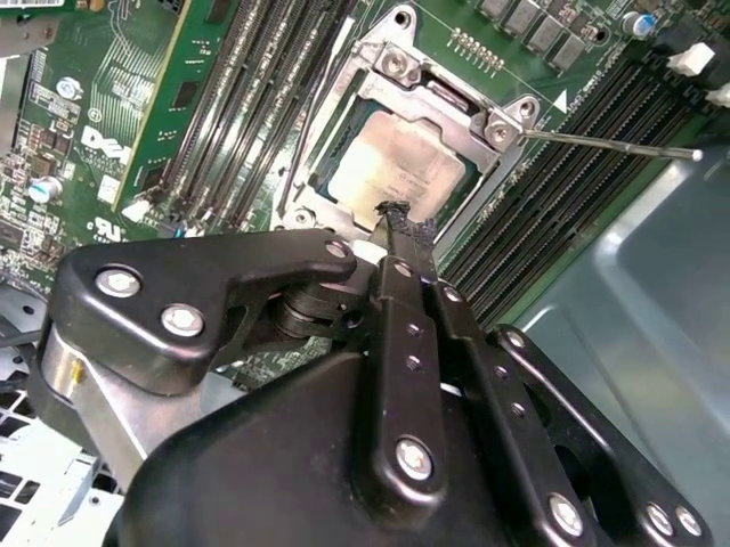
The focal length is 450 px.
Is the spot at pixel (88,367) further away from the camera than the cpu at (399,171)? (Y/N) N.
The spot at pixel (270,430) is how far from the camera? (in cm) Roughly 6.4 cm.
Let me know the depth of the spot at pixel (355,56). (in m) Roughly 0.158 m.
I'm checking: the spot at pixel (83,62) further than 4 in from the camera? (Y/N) Y.
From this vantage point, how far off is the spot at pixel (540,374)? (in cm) Roughly 10.7 cm.
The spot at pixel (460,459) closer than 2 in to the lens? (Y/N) N.
